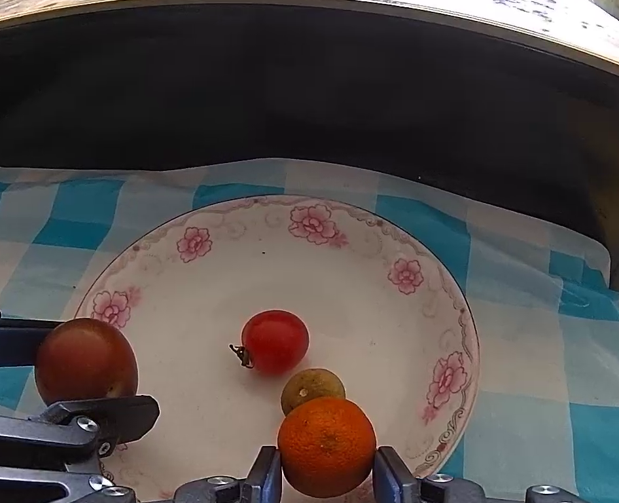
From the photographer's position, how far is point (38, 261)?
282mm

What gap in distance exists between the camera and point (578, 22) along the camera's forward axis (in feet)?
0.856

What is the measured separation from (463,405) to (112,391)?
0.430ft

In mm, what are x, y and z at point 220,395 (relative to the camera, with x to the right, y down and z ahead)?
(-40, 63, 208)

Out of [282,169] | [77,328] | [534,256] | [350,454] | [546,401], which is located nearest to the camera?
[350,454]

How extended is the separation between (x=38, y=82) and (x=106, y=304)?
0.593 feet

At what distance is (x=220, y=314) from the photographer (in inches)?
9.46

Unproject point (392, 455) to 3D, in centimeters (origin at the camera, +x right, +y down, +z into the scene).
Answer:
(2.2, 5.4, 12.1)

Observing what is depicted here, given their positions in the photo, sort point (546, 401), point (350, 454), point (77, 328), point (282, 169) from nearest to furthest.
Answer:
1. point (350, 454)
2. point (77, 328)
3. point (546, 401)
4. point (282, 169)

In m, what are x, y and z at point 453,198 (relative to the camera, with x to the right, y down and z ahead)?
(0.086, -0.034, 0.284)

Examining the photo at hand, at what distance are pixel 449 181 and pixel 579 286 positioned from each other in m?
0.099

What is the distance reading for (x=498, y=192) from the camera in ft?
0.918

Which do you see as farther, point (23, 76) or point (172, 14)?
point (23, 76)

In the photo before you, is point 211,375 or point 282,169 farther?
point 282,169

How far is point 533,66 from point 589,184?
0.286 ft

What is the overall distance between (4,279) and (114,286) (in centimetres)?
11.1

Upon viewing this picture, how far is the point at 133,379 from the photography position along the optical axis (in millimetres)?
169

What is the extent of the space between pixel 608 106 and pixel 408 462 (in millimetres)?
207

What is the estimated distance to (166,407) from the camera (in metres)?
0.203

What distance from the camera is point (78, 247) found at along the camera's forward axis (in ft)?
0.946

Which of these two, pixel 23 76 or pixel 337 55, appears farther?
pixel 23 76

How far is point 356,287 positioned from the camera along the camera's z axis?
0.808 ft

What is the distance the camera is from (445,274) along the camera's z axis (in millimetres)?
221
